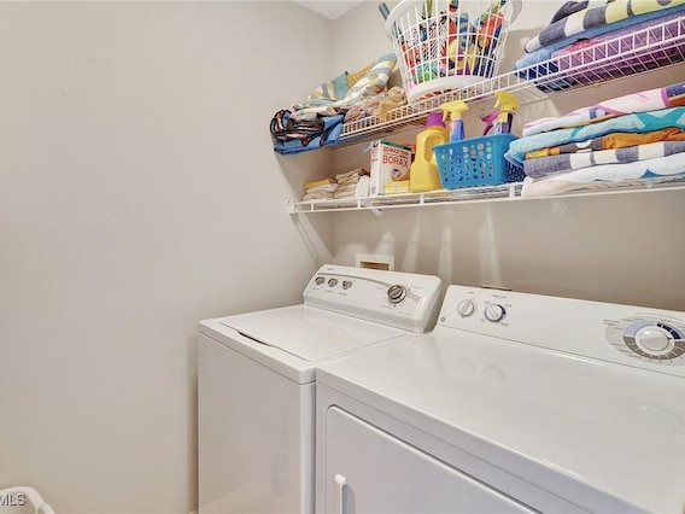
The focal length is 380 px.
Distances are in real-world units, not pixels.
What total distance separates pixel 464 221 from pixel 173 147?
1.20 metres

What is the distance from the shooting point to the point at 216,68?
1605 millimetres

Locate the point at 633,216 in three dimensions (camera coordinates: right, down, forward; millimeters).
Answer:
(847, -118, 1139)

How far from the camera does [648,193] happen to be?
111cm

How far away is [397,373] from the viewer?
3.05 ft

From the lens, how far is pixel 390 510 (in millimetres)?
776

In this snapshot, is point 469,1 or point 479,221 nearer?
point 469,1

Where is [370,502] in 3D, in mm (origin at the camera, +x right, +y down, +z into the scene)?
(60, 527, 816)

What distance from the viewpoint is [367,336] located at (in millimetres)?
1284

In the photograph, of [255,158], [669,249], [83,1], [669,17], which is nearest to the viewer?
[669,17]

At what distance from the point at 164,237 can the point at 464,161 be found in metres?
1.14

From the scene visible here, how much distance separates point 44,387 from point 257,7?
1.77 meters

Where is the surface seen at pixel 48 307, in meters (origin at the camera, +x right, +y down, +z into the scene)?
(-0.99, 0.17, 1.24)

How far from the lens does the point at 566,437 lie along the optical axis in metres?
0.65

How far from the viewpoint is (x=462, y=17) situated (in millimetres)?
1176

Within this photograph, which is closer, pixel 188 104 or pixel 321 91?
pixel 188 104

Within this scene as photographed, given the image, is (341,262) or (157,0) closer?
(157,0)

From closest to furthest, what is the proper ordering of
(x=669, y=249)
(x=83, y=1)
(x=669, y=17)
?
(x=669, y=17), (x=669, y=249), (x=83, y=1)

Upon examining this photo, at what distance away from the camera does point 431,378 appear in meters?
0.90

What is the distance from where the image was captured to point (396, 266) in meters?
1.78

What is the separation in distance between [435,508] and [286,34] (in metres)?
1.97

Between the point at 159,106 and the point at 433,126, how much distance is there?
41.2 inches

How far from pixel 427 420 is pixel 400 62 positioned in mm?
1159
